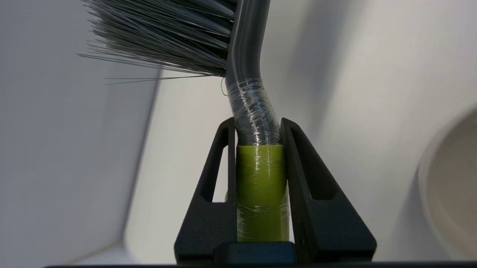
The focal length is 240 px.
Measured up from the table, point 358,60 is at 0.00 m.
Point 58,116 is 0.11 m above the table.
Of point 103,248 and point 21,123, point 103,248 is lower.
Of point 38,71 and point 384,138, point 38,71 is higher.
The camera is 0.22 m above the table.
